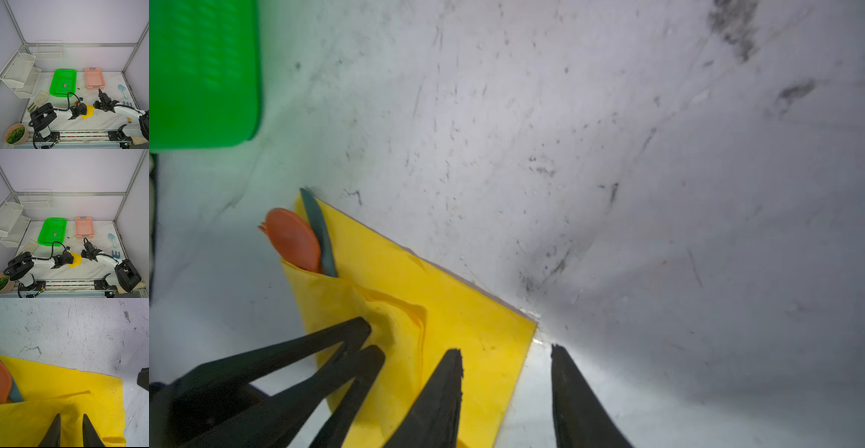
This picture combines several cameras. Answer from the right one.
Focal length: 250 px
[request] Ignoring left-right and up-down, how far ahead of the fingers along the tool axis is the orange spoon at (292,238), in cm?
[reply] 9.2 centimetres.
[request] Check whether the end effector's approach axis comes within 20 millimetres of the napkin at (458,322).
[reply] No.
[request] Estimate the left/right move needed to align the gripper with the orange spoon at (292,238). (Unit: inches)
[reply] Left by 5.8 inches.
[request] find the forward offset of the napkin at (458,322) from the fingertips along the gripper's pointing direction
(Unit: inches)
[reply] 1.6 inches.
